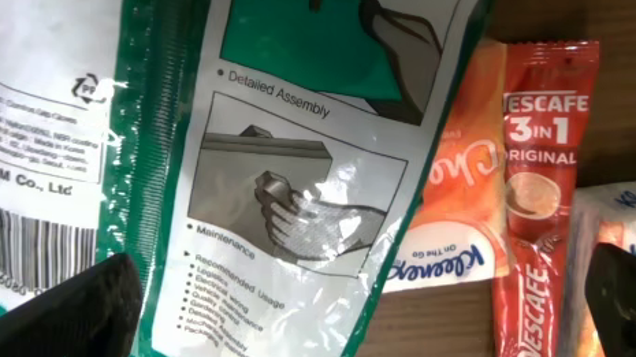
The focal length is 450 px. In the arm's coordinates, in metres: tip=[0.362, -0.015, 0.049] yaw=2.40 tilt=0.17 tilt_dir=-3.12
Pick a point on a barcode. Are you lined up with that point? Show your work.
Barcode: at (37, 250)
Spot straight below the gripper: (343, 235)
Gap right in the picture ≈ -0.088 m
Gap up in the picture ≈ -0.013 m
Picture right, in the arm's axes = (cos(yaw), sin(yaw)) = (cos(2.40), sin(2.40)) = (-0.737, 0.675)
Picture up, in the arm's axes = (-sin(yaw), cos(yaw)) = (-0.675, -0.737)
Move = gap right × picture right + gap up × picture up = -0.088 × (-0.737, 0.675) + (-0.013) × (-0.675, -0.737) = (0.074, -0.050) m
Goal = tip + move = (0.362, -0.015) + (0.074, -0.050) = (0.436, -0.065) m
Length of the move = √(0.074² + (-0.050)²) = 0.089 m
Lined up (within 0.02 m)? 0.089 ≥ 0.02, so no
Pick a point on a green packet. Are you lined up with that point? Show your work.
Green packet: at (216, 32)
Spot straight below the gripper: (343, 235)
Gap right in the picture ≈ -0.029 m
Gap up in the picture ≈ 0.051 m
Picture right, in the arm's axes = (cos(yaw), sin(yaw)) = (cos(2.40), sin(2.40)) = (-0.737, 0.675)
Picture up, in the arm's axes = (-sin(yaw), cos(yaw)) = (-0.675, -0.737)
Move = gap right × picture right + gap up × picture up = -0.029 × (-0.737, 0.675) + 0.051 × (-0.675, -0.737) = (-0.013, -0.057) m
Goal = tip + move = (0.362, -0.015) + (-0.013, -0.057) = (0.349, -0.072) m
Length of the move = √((-0.013)² + (-0.057)²) = 0.058 m
Lined up (within 0.02 m)? 0.058 ≥ 0.02, so no
